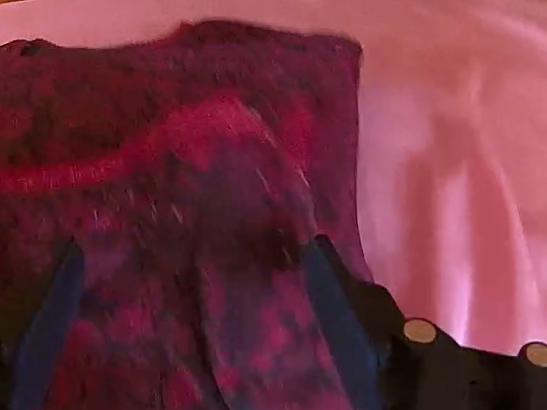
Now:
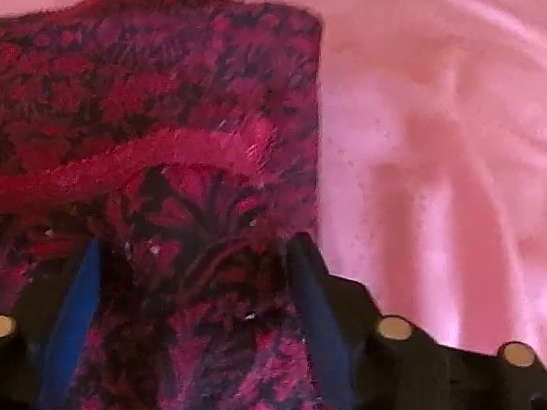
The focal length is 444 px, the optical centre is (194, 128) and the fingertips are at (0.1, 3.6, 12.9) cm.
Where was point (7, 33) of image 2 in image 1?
[109, 61]
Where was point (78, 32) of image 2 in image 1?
[169, 61]
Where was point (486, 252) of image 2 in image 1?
[499, 233]
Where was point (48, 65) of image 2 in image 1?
[148, 85]
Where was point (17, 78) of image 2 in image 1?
[124, 95]
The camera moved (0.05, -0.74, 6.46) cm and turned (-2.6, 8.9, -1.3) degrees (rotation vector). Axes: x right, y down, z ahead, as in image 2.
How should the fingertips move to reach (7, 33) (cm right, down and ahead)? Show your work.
Match in image 1: (109, 61)
Lens distortion: too large to triangulate
Depth ≈ 26.2 cm
Right of the camera ≈ -12.0 cm
Down from the camera ≈ -6.1 cm
From the fingertips = (right, down, depth) − fingertips = (-12.0, -6.1, 26.2) − (0.1, 3.6, 12.9) = (-12.1, -9.7, 13.3) cm
If I closed now, would that point be between the fingertips? no
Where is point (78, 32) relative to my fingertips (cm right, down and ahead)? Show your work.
Match in image 1: (169, 61)
Lens distortion: too large to triangulate
Depth ≈ 25.6 cm
Right of the camera ≈ -7.0 cm
Down from the camera ≈ -5.8 cm
From the fingertips = (right, down, depth) − fingertips = (-7.0, -5.8, 25.6) − (0.1, 3.6, 12.9) = (-7.1, -9.4, 12.7) cm
If I closed now, would that point be between the fingertips? no
